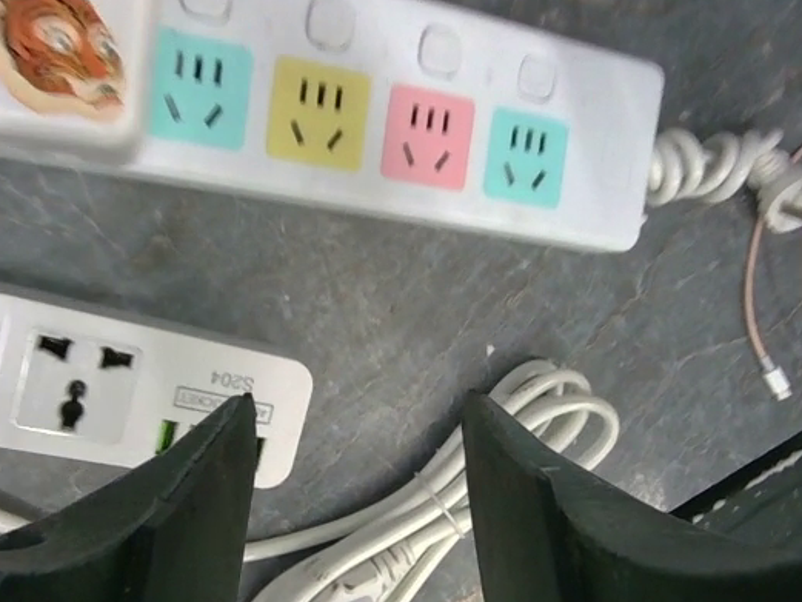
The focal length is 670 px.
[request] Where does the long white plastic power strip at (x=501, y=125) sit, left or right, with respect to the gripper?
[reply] Right
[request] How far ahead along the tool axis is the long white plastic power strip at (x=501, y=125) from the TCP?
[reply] About 139 millimetres
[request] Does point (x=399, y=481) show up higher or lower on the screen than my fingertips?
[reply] Lower
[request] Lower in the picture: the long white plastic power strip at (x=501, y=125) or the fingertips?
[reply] The fingertips
